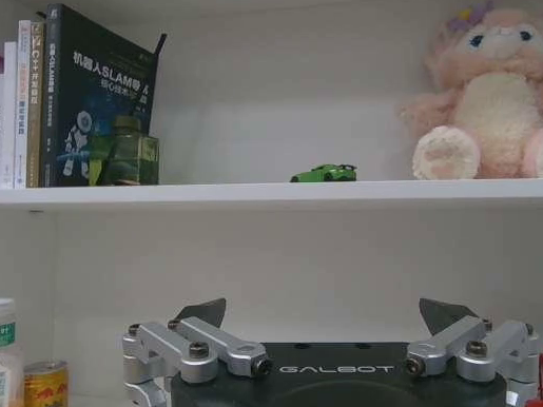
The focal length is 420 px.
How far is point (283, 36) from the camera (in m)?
0.685
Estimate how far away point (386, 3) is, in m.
0.655
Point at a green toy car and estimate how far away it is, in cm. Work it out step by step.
Location: (325, 172)
Edge pixels: (295, 174), (355, 172)
Size in the image = √((355 − 295)² + (174 − 172)²) = 60 px
Physical size ≈ 7.1 cm
Depth = focal length × physical size ÷ size in the image = 420 × 7.1 ÷ 60 = 49.7 cm
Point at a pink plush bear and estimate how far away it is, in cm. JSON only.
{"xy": [512, 100], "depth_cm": 49.5}
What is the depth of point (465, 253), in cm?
62.3
